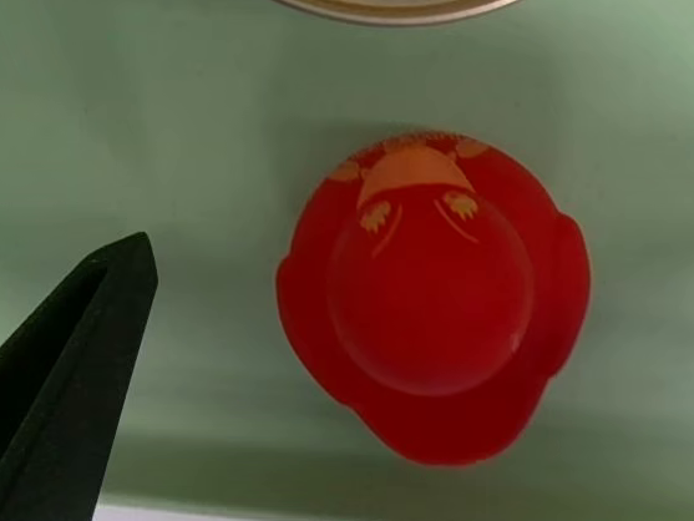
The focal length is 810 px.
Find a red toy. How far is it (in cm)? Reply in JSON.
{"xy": [432, 278], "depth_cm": 9.4}
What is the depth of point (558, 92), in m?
0.12
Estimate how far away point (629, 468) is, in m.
0.15
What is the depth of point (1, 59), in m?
0.12
